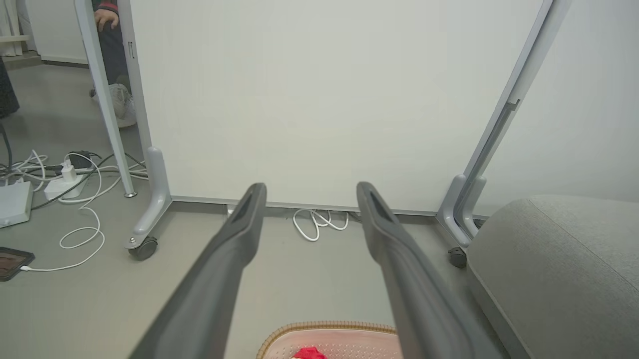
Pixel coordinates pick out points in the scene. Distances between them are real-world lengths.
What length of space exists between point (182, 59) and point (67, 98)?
1.750 metres

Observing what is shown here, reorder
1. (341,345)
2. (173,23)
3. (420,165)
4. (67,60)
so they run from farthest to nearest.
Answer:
(67,60), (420,165), (173,23), (341,345)

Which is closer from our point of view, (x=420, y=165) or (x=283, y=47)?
(x=283, y=47)

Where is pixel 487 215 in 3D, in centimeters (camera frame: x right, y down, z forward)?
(64.5, 16.7, 92.3)

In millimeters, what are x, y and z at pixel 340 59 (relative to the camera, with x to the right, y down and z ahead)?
(51, -280, 603)

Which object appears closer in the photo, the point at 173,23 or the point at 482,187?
the point at 173,23

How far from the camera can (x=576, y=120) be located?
2.400 ft

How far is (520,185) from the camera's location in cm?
85.8

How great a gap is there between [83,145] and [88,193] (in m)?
0.458

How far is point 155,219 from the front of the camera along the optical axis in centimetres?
68.1

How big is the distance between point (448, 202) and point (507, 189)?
0.733 ft

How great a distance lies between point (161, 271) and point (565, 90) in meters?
1.238

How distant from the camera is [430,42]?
23.57 inches

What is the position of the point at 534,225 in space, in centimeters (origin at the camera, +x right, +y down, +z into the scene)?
(44.2, 11.0, 48.7)

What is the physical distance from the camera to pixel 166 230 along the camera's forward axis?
2.424ft

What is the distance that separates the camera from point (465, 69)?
63.8cm

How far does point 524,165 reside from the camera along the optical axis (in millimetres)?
812

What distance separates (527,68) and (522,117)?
0.145 meters

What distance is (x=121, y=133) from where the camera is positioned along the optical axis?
4.074 ft

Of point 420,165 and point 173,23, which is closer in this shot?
point 173,23

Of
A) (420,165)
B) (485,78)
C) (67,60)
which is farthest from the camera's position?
(67,60)

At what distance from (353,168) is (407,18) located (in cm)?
41.6

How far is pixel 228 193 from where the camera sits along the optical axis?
0.778 metres
